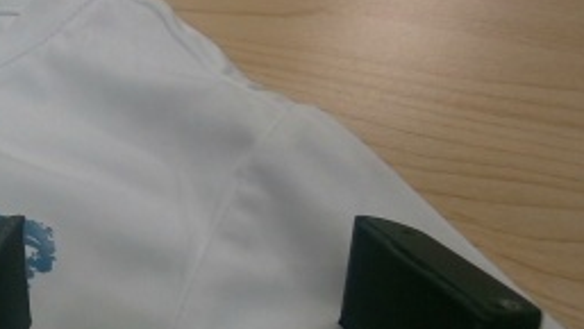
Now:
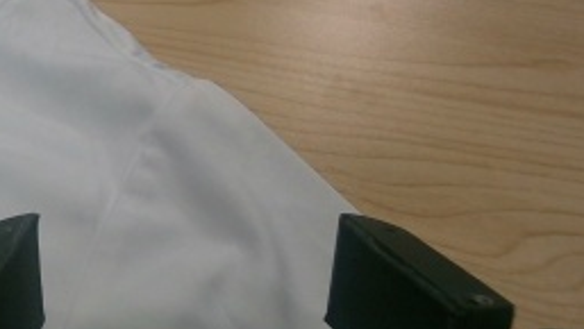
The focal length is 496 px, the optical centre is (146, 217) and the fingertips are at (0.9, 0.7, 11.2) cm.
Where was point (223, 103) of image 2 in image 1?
[333, 134]
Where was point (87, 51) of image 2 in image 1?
[172, 67]
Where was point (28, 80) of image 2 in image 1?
[105, 99]
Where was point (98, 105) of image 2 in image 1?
[186, 131]
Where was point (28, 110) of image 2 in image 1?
[105, 133]
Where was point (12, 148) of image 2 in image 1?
[87, 178]
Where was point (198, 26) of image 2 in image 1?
[293, 41]
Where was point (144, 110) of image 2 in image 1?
[240, 139]
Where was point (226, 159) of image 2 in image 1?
[336, 201]
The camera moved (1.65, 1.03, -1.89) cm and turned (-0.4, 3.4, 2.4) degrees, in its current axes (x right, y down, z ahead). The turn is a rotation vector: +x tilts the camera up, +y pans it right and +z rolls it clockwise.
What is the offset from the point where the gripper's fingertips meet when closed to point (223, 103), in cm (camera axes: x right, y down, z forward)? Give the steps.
In image 1: (333, 134)
Lens distortion: small
Corrected for the turn = (333, 134) rotated by (0.4, -3.4, -2.4) degrees = (297, 125)
Parallax in x = 297 - 223 = 74 px
Pixels from centre = 297 - 146 = 151 px
Depth = (focal length * move right - pixels from centre * move ahead) / parallax = (496 * 1.65 - 151 * (-1.89)) / 74 = (818.4 - (-285.39)) / 74 = 1103.79 / 74 = 14.9 cm
Right of the camera = (x - centre x) * depth / focal length = (223 - 146) * 14.9 / 496 = 2.3 cm
Down from the camera = (y - centre y) * depth / focal length = (103 - 217) * 14.9 / 496 = -3.4 cm
From the fingertips = (right, down, depth) - fingertips = (2.3, -3.4, 14.9) - (0.9, 0.7, 11.2) = (1.4, -4.1, 3.7) cm
Is that point where the fingertips would close? no
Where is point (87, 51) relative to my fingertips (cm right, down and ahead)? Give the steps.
In image 1: (172, 67)
Lens distortion: small
Corrected for the turn = (172, 67) rotated by (0.4, -3.4, -2.4) degrees = (136, 63)
Parallax in x = 136 - 87 = 49 px
Pixels from centre = 136 - 146 = -10 px
Depth = (focal length * move right - pixels from centre * move ahead) / parallax = (496 * 1.65 - (-10) * (-1.89)) / 49 = (818.4 - 18.9) / 49 = 799.5 / 49 = 16.3 cm
Right of the camera = (x - centre x) * depth / focal length = (87 - 146) * 16.3 / 496 = -1.9 cm
Down from the camera = (y - centre y) * depth / focal length = (51 - 217) * 16.3 / 496 = -5.5 cm
From the fingertips = (right, down, depth) - fingertips = (-1.9, -5.5, 16.3) - (0.9, 0.7, 11.2) = (-2.8, -6.2, 5.1) cm
Is that point where the fingertips would close? no
